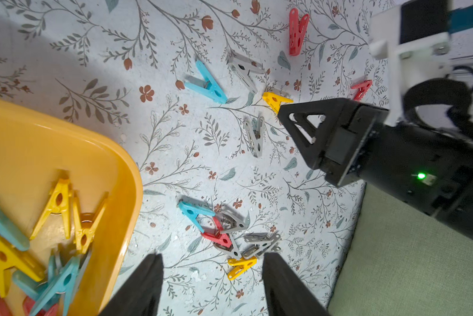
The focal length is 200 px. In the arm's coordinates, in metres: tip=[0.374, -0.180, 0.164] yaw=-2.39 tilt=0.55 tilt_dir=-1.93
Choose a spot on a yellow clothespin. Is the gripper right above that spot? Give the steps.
Yellow clothespin: at (7, 258)
Spot straight below the gripper: (152, 167)
Gap right in the image: about -0.132 m
Gap up in the image: about -0.055 m
Image right, in the arm's axes = (cos(yaw), sin(yaw)) = (cos(-2.39), sin(-2.39)) = (-0.731, -0.683)
Image up, in the arm's axes = (-sin(yaw), cos(yaw)) = (0.683, -0.731)
Move = gap right * image right + gap up * image up = -0.132 * (-0.731, -0.683) + (-0.055) * (0.683, -0.731) = (0.059, 0.130) m
Target = tip + move = (0.374, -0.180) + (0.059, 0.130) = (0.433, -0.050) m
Distance to move = sqrt(0.059^2 + 0.130^2) = 0.143 m
Lined up (within 0.02 m)? 0.143 >= 0.02, so no
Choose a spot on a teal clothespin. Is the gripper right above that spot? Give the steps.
Teal clothespin: at (62, 284)
Spot straight below the gripper: (152, 167)
Gap right in the image: about -0.095 m
Gap up in the image: about -0.087 m
Image right, in the arm's axes = (cos(yaw), sin(yaw)) = (cos(-2.39), sin(-2.39)) = (-0.731, -0.683)
Image up, in the arm's axes = (-sin(yaw), cos(yaw)) = (0.683, -0.731)
Move = gap right * image right + gap up * image up = -0.095 * (-0.731, -0.683) + (-0.087) * (0.683, -0.731) = (0.010, 0.128) m
Target = tip + move = (0.374, -0.180) + (0.010, 0.128) = (0.384, -0.052) m
Distance to move = sqrt(0.010^2 + 0.128^2) = 0.128 m
Lined up (within 0.02 m)? 0.128 >= 0.02, so no
